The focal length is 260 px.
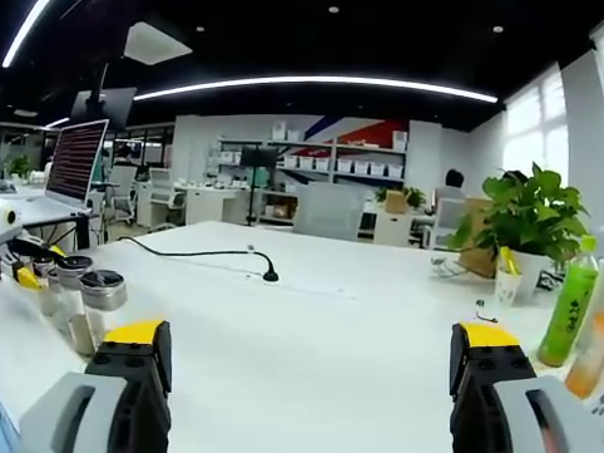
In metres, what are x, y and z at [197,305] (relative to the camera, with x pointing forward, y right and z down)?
(0.437, -0.189, 0.145)

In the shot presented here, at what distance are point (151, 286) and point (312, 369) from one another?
36.2 centimetres

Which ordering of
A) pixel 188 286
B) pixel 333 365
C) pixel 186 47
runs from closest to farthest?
1. pixel 333 365
2. pixel 188 286
3. pixel 186 47

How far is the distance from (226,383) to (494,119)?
4959 millimetres

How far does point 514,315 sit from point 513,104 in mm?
3961

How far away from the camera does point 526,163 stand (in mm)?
2406

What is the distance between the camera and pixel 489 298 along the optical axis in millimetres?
533

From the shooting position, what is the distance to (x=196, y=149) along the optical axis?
5362 millimetres

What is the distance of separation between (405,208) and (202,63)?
3.491 metres

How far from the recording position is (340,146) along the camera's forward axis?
493.1 cm

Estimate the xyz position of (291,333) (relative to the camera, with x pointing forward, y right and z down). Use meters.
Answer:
(0.394, -0.018, 0.169)

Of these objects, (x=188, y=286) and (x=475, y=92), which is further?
(x=475, y=92)

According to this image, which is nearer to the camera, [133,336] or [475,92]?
[133,336]

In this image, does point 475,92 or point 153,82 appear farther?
point 153,82

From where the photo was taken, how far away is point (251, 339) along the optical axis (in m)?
0.363

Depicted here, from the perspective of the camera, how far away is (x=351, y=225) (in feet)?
5.026

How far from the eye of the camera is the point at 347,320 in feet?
1.471

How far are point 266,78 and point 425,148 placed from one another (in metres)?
3.290

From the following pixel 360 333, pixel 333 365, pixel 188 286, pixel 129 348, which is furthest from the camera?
pixel 188 286

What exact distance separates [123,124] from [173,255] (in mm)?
1424

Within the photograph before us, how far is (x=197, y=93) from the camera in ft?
15.104

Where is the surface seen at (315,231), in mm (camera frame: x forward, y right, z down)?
(1654, 82, 32)

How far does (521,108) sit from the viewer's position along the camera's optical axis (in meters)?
2.412
